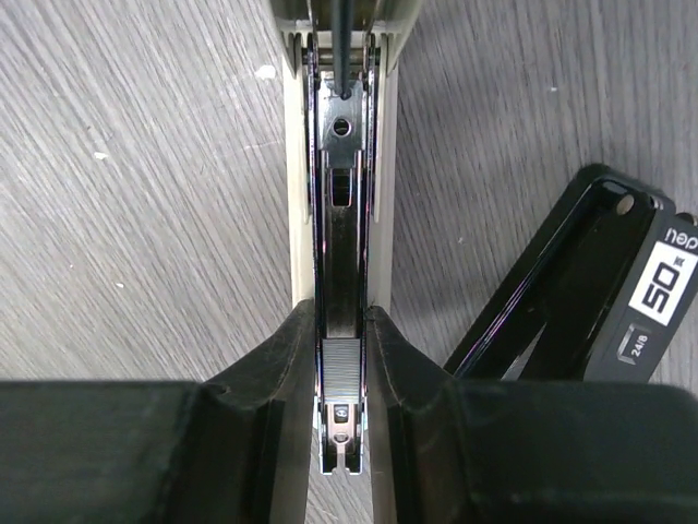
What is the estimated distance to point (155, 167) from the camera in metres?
0.139

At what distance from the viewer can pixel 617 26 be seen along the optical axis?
0.116 metres

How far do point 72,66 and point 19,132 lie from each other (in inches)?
1.21

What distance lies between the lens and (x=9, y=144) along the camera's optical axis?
0.138 meters

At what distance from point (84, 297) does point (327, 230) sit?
0.364 ft

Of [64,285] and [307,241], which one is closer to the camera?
[307,241]

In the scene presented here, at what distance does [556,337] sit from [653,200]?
0.045 m

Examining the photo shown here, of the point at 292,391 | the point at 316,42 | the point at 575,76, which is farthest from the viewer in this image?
the point at 575,76

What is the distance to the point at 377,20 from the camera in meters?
0.096

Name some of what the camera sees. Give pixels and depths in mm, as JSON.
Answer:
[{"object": "small tag", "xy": [635, 348], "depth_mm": 112}, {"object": "white label", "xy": [662, 278], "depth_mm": 109}, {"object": "pale stapler", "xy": [340, 219], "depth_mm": 115}, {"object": "black stapler", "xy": [594, 294], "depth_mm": 117}]

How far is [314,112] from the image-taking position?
0.104 m

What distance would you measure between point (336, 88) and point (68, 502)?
94mm

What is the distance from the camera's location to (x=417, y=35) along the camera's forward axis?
119mm

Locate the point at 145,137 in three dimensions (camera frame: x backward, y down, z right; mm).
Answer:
(-135, -40, -65)

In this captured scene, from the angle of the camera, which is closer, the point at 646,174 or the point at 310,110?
the point at 310,110

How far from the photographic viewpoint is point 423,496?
40 millimetres

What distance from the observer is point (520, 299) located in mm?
147

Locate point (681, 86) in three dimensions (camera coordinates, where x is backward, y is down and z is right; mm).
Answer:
(-122, -50, 95)
